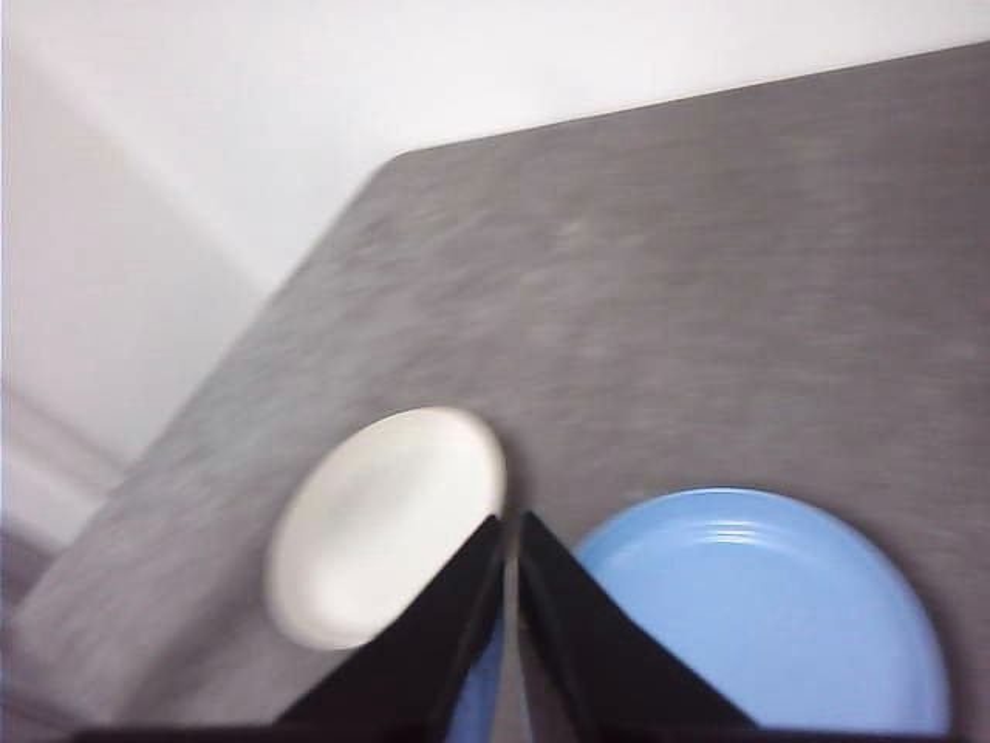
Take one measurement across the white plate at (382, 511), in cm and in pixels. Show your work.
Real size ≈ 21.7 cm
Edge pixels: (277, 624), (476, 418)
Size in pixels = √((476 − 277)² + (624 − 418)²) = 286 px
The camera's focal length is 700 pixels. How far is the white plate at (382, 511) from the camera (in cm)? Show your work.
Distance = focal length × real size / size in pixels = 700 × 21.7 / 286 = 53.1 cm
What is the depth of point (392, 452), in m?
0.586
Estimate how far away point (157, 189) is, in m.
1.232
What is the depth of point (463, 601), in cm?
9.0
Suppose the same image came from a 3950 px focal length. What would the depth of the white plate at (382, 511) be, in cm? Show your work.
Distance = focal length × real size / size in pixels = 3950 × 21.7 / 286 = 299.7 cm
